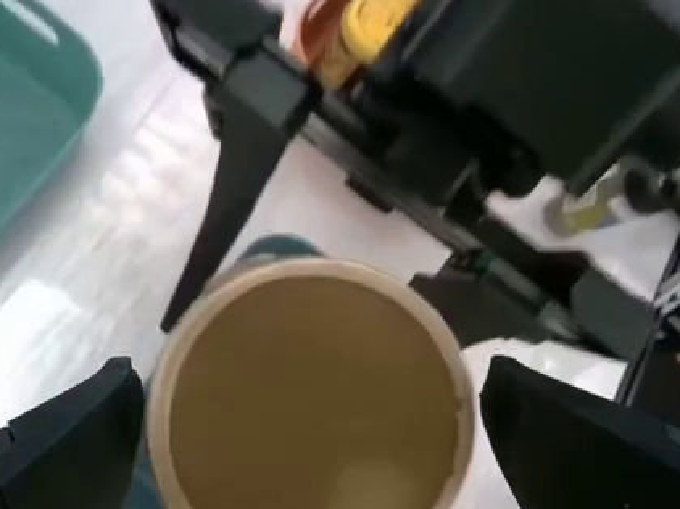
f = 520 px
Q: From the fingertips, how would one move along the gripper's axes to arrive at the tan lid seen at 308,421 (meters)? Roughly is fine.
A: 0.00 m left, 0.00 m down and 0.01 m back to reach the tan lid seen at 308,421.
